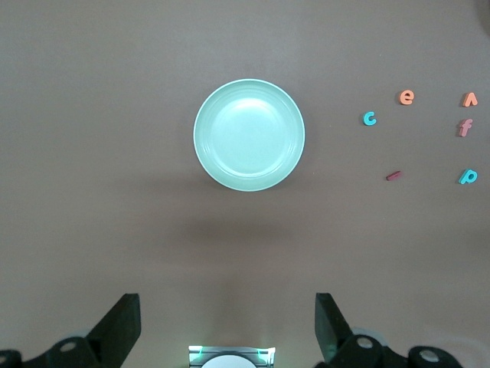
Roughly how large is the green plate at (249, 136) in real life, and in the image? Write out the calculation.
Real span: about 19.7 cm
Edge pixels: (249, 79), (249, 191)
Span in the image = 191 - 79 = 112 px
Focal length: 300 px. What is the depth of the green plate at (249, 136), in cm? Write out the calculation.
Depth = focal length * real span / span in the image = 300 * 19.7 / 112 = 52.8 cm
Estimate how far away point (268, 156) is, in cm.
55.3
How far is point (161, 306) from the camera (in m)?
0.635
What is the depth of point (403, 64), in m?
0.528
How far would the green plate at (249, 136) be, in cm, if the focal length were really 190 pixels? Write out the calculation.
Depth = focal length * real span / span in the image = 190 * 19.7 / 112 = 33.4 cm
